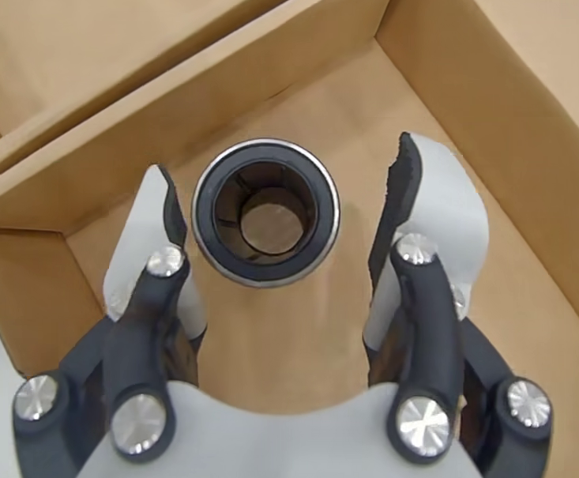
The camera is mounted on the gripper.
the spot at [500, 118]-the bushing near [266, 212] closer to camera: the spot at [500, 118]
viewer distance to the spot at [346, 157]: 20.0 centimetres
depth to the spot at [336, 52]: 19.0 centimetres
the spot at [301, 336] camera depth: 20.1 centimetres
